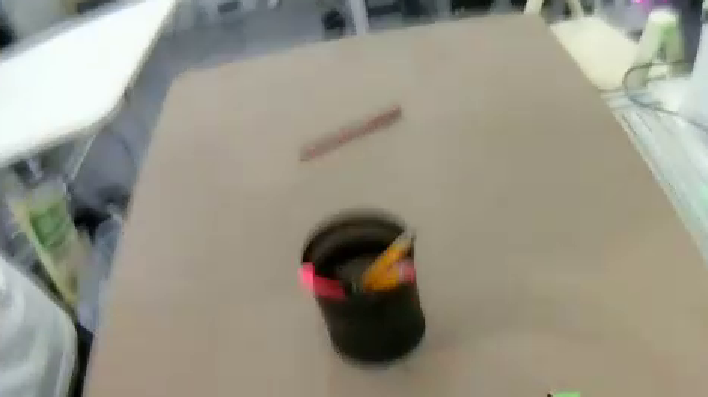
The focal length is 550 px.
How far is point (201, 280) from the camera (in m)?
0.527
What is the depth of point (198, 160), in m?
0.657
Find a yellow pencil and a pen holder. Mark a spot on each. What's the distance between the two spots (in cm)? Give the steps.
Yellow pencil: at (378, 277), depth ≈ 37.2 cm
Pen holder: at (375, 327), depth ≈ 39.8 cm
Gap across the image ≈ 3.7 cm
Depth gap = 39.8 - 37.2 = 2.6 cm
Straight-line distance = √(gap across the image² + depth gap²) = √(3.7² + 2.6²) = 4.5 cm
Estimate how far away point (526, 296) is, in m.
0.464
